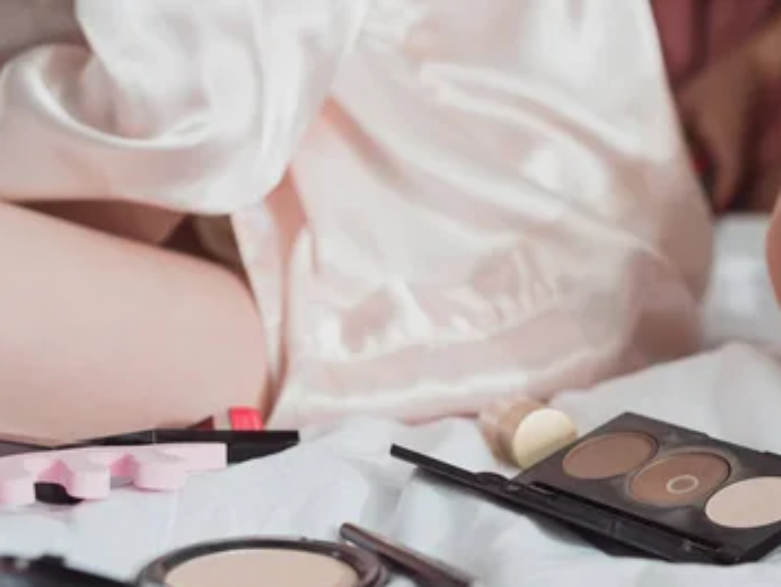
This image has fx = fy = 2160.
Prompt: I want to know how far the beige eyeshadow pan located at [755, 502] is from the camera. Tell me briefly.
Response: The range from the camera to the beige eyeshadow pan located at [755, 502] is 71.9 cm.

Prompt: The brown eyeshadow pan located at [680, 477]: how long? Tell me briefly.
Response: The estimate for the length of the brown eyeshadow pan located at [680, 477] is 3.6 cm.

